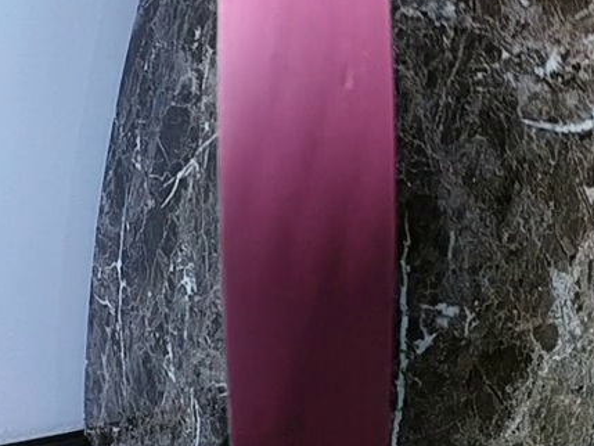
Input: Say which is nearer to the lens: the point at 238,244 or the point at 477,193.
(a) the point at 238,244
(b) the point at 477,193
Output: a
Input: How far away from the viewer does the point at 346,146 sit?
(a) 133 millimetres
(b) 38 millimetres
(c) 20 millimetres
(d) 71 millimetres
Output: d
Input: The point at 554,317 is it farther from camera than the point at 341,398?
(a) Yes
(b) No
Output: a
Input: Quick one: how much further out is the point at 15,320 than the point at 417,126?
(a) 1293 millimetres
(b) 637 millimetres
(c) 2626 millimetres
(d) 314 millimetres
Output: d
